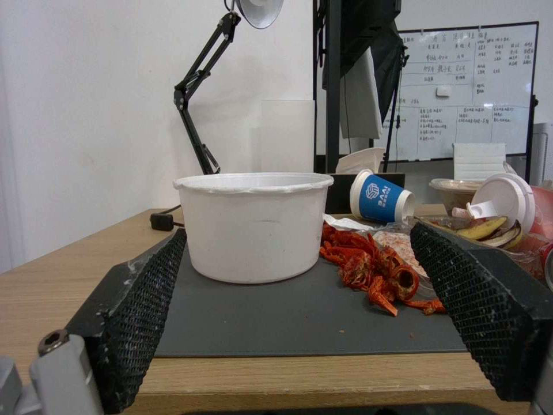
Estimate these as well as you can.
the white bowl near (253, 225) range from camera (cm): 30.4
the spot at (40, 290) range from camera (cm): 34.6
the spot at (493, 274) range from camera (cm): 8.5
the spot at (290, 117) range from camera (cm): 76.3
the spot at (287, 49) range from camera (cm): 74.2
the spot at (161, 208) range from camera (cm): 87.0
